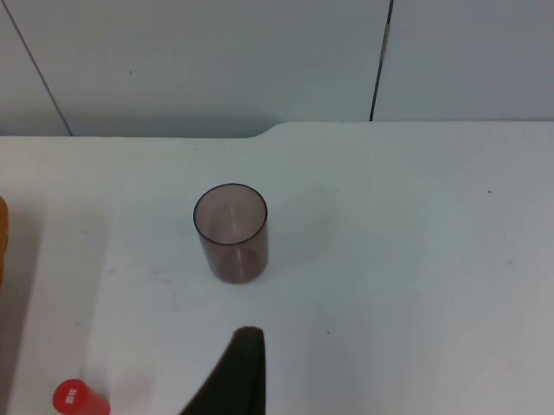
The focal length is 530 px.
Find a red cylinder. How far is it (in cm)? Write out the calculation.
Pixel: (74, 398)
Edges: (53, 396), (101, 396)
Apparent span = 101 - 53 = 48 px
True span ~ 4.3 cm
Distance from the camera = focal length * true span / apparent span = 530 * 4.3 / 48 = 47.5 cm
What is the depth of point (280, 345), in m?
0.52
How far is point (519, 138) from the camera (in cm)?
66.3
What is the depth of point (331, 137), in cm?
67.6
